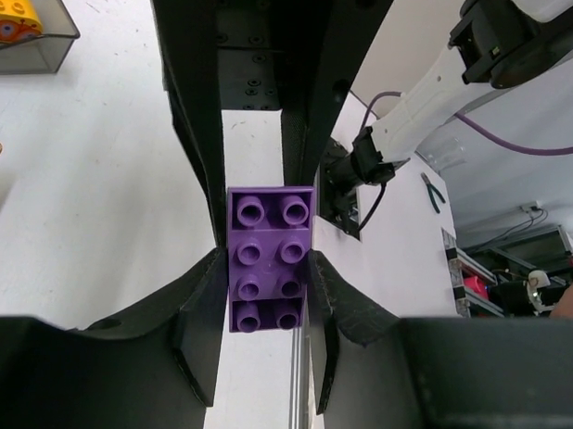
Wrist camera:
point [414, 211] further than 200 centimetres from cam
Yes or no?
no

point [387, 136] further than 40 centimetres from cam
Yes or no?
yes

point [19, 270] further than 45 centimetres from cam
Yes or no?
no

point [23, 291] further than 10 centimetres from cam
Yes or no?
yes

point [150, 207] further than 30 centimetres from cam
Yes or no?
yes

